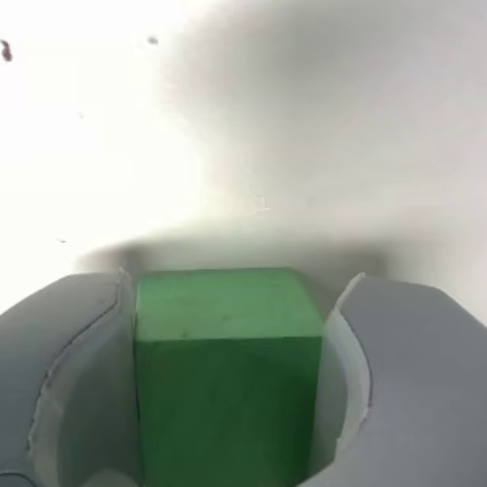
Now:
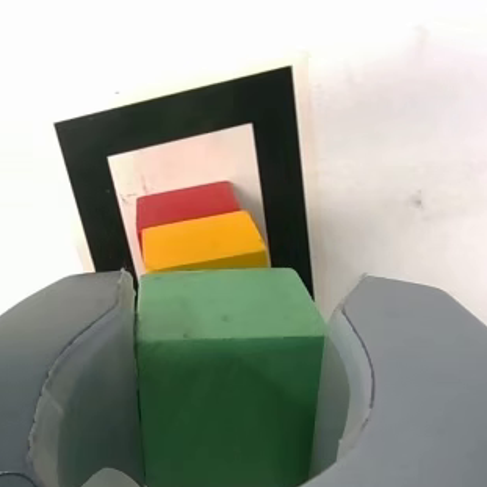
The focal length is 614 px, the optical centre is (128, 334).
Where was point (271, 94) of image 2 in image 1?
out of view
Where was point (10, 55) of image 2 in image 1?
out of view
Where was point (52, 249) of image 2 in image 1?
out of view
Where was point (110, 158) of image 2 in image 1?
out of view
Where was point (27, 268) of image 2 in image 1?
out of view
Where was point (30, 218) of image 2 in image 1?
out of view
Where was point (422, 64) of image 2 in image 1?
out of view
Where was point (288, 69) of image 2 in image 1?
out of view
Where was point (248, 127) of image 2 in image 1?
out of view
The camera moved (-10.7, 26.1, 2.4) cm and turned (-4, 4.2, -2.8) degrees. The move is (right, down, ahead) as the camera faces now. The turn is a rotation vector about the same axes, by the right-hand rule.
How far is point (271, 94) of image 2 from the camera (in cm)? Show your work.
Match in image 1: out of view, so can't triangulate
Estimated depth ~ 24.5 cm
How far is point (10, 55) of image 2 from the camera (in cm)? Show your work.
Match in image 1: out of view, so can't triangulate
Estimated depth ~ 23.9 cm
